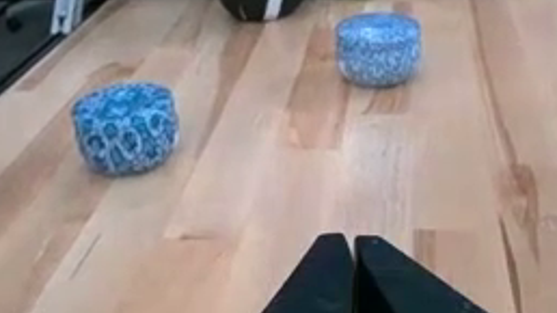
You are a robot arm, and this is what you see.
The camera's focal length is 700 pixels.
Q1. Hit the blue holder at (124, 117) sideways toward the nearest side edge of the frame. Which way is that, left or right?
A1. Left.

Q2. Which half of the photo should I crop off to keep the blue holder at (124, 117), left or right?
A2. Right.

